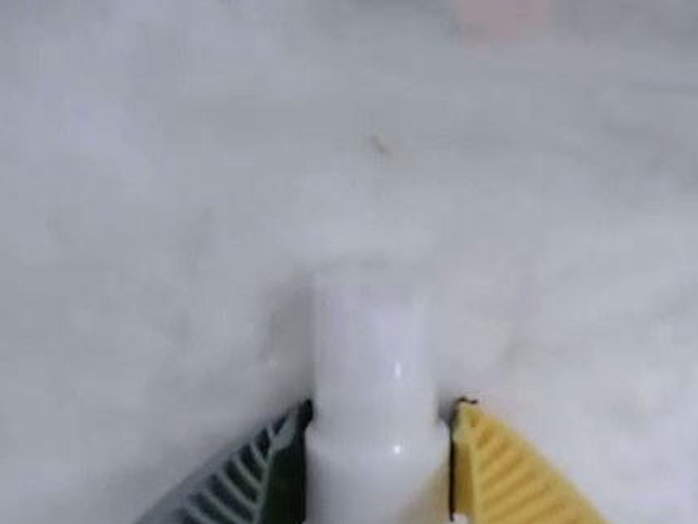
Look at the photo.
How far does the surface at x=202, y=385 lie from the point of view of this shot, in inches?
4.9
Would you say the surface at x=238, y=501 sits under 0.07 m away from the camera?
no
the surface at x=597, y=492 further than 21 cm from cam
no
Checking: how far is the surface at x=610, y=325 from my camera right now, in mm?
128
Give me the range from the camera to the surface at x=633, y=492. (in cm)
13.3
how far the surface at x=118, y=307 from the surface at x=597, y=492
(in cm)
9.1
